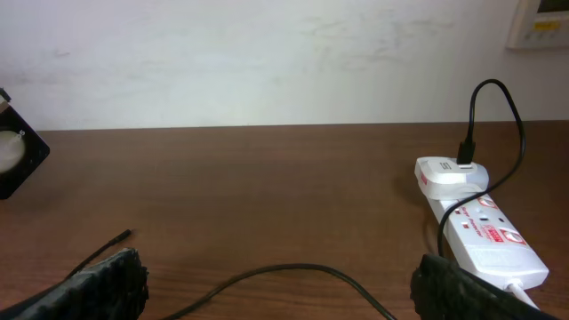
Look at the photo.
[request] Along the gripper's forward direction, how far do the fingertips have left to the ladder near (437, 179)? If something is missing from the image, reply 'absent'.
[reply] absent
[request] Operator check: the socket near (484, 236) left or right of TCP? If something is missing from the image, reply 'absent'.
[reply] I'd say right.
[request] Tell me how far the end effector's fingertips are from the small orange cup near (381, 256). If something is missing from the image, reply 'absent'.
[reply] absent
